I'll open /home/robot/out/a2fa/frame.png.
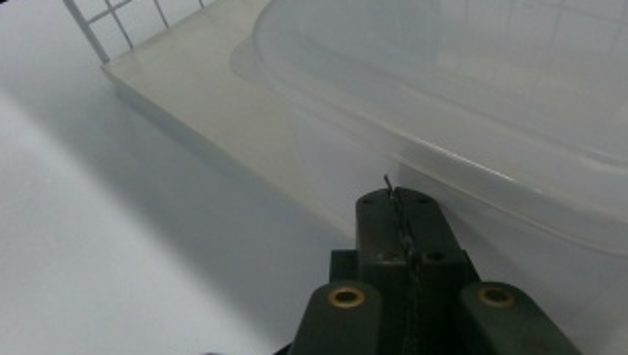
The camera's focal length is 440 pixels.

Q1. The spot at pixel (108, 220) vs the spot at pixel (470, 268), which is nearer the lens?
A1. spot at pixel (470, 268)

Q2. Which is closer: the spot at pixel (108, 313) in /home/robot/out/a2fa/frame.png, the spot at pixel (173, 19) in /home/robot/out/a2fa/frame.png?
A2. spot at pixel (108, 313) in /home/robot/out/a2fa/frame.png

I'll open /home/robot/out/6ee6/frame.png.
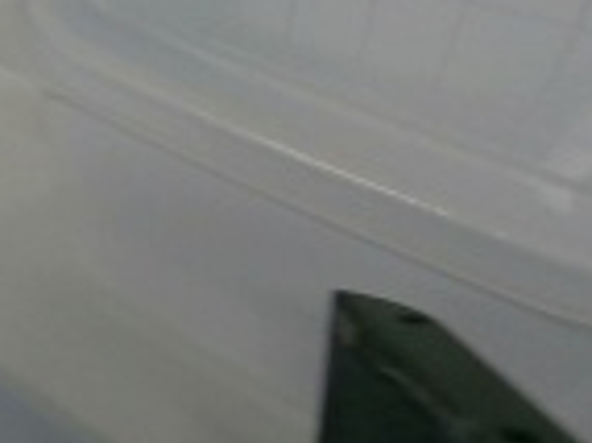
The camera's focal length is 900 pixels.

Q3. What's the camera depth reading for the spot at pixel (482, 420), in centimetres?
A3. 8.0

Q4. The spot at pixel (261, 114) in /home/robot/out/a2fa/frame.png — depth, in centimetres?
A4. 20.0

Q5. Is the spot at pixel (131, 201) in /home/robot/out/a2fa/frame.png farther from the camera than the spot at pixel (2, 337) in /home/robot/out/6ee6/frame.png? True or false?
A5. True

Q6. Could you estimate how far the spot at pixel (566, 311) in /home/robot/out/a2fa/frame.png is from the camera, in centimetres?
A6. 10.4

